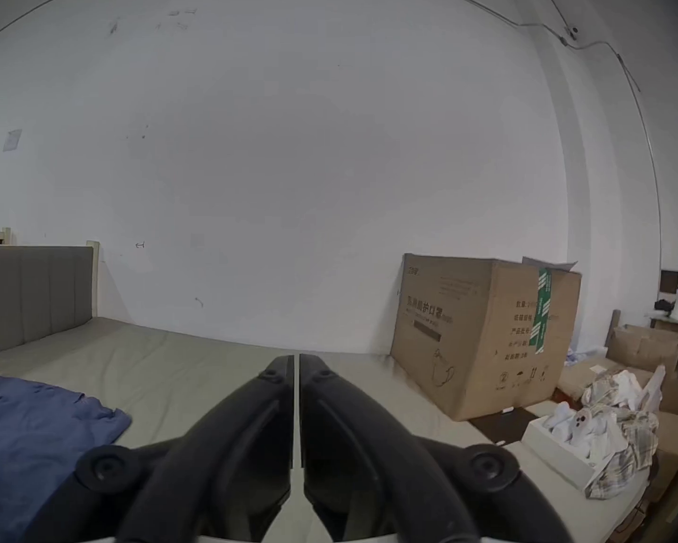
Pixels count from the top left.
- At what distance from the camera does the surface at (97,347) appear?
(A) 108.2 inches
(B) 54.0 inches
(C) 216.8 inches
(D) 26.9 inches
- (D) 26.9 inches
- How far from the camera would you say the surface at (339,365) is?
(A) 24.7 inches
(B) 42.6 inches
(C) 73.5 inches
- (B) 42.6 inches
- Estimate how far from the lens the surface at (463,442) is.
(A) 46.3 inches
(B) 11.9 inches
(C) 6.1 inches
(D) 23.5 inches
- (D) 23.5 inches
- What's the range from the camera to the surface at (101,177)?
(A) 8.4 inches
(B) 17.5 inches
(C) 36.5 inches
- (C) 36.5 inches
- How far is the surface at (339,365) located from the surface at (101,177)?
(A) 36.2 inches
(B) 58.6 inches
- (B) 58.6 inches
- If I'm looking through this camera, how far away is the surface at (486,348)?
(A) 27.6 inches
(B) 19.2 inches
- (A) 27.6 inches
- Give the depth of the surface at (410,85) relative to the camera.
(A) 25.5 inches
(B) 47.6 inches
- (B) 47.6 inches
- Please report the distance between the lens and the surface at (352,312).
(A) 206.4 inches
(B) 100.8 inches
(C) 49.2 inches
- (C) 49.2 inches
